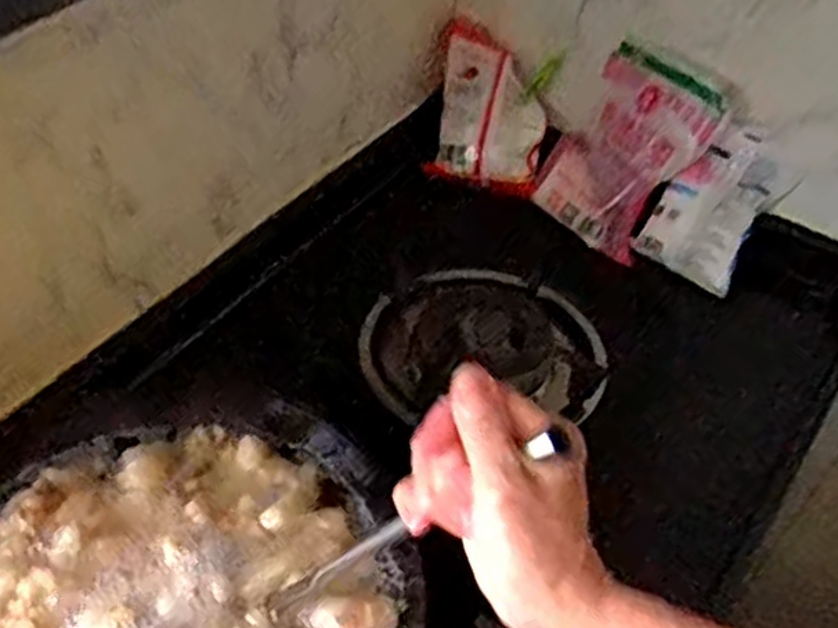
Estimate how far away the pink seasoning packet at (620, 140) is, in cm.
99.1
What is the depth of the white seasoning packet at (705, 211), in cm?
96.0
